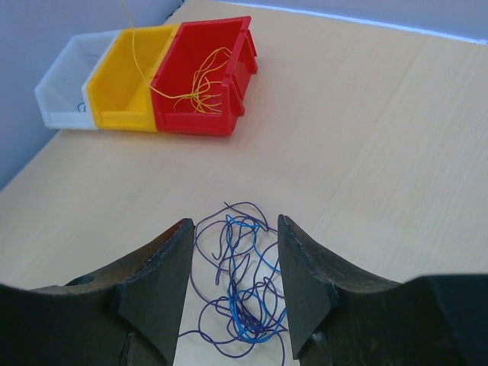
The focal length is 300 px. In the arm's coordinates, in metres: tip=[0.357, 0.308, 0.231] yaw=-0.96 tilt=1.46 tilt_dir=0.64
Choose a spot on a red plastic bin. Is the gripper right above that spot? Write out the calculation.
Red plastic bin: at (199, 38)
Going straight down, the gripper lands at: (293, 307)
Offset right in the picture ≈ -0.102 m
Offset up in the picture ≈ 0.398 m
Picture right, in the arm's axes = (cos(yaw), sin(yaw)) = (cos(-0.96), sin(-0.96)) = (0.574, -0.819)
Picture up, in the arm's axes = (-sin(yaw), cos(yaw)) = (0.819, 0.574)
Move = offset right × picture right + offset up × picture up = -0.102 × (0.574, -0.819) + 0.398 × (0.819, 0.574) = (0.267, 0.312) m
New position = tip + move = (0.357, 0.308) + (0.267, 0.312) = (0.624, 0.620) m
Distance to move = √(0.267² + 0.312²) = 0.411 m
Lined up (within 0.02 m)? 0.411 ≥ 0.02, so no
